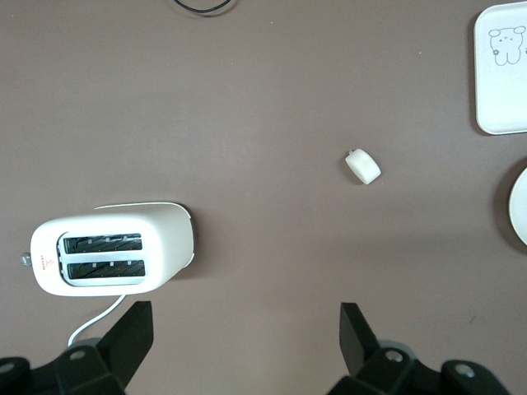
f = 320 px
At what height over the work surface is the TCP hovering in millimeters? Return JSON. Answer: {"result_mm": 461}
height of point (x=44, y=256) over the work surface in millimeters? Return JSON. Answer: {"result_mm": 161}
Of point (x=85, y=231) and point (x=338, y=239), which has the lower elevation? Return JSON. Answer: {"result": "point (x=338, y=239)"}
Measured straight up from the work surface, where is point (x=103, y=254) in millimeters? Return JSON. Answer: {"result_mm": 136}
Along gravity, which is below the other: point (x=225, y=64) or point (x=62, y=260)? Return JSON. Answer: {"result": "point (x=225, y=64)"}
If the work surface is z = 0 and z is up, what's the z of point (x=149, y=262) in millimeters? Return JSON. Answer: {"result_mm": 163}
